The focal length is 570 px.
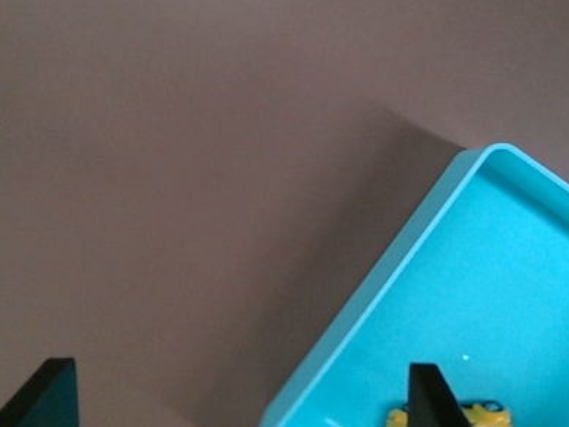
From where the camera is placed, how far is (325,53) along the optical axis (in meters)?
0.459

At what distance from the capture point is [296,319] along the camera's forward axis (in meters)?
0.504

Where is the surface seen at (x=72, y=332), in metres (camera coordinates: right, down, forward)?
(-0.192, 0.107, 0.521)

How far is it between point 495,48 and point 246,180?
0.231 metres

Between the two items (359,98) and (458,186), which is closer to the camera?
(458,186)

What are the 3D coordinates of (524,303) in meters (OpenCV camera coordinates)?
(0.204, 0.076, 0.486)

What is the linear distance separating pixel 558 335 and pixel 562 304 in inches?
1.07

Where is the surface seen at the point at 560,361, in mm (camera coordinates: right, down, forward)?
(236, 126, 492)

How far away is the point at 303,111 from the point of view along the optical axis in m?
0.469

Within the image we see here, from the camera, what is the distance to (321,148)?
474 millimetres

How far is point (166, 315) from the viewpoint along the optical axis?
512 mm

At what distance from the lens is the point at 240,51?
1.520 ft

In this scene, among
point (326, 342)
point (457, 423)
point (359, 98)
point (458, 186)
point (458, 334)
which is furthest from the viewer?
point (458, 334)

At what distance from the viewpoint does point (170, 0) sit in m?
0.459

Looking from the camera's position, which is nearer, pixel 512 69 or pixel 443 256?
pixel 512 69

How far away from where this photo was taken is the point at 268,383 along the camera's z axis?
51.7cm

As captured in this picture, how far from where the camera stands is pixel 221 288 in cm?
50.3

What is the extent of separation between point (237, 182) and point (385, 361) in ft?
0.667

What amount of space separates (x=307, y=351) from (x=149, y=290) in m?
0.150

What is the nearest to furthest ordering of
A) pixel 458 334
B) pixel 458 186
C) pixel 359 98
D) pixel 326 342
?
pixel 458 186
pixel 326 342
pixel 359 98
pixel 458 334

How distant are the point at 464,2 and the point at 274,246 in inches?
10.07

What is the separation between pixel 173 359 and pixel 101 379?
0.232 feet

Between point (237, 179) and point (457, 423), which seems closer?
point (457, 423)
